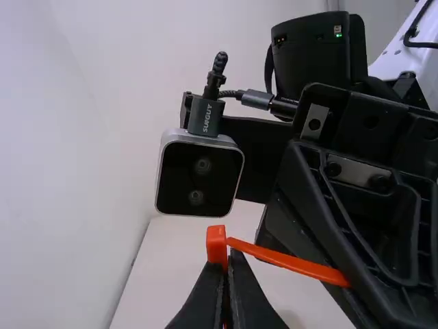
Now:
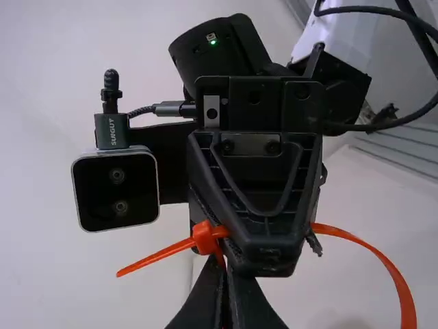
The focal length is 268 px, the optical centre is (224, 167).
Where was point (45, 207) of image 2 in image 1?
[37, 113]
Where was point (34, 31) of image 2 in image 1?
out of view
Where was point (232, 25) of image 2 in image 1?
moved
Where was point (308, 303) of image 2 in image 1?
hidden
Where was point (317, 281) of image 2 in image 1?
[265, 273]
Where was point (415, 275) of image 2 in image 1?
hidden
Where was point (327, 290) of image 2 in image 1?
[271, 283]
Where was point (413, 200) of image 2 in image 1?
hidden
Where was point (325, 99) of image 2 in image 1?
moved
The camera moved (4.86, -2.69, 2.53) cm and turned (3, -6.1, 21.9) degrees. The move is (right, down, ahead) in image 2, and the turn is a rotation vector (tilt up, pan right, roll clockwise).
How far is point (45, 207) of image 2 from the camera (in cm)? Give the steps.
In image 1: (37, 113)
Lens distortion: small
Corrected for the turn = (37, 113) rotated by (-3, 6.1, -21.9) degrees = (73, 193)
Disparity in x = 73 - 45 = 28 px
Pixels from centre = 73 - 224 = -151 px
Depth = (focal length * move right - pixels from centre * move ahead) / disparity = (268 * 4.86 - (-151) * 2.53) / 28 = (1302.48 - (-382.03)) / 28 = 1684.51 / 28 = 60.2 cm
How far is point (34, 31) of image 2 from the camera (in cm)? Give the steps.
In image 1: out of view, so can't triangulate
Depth: about 76.4 cm
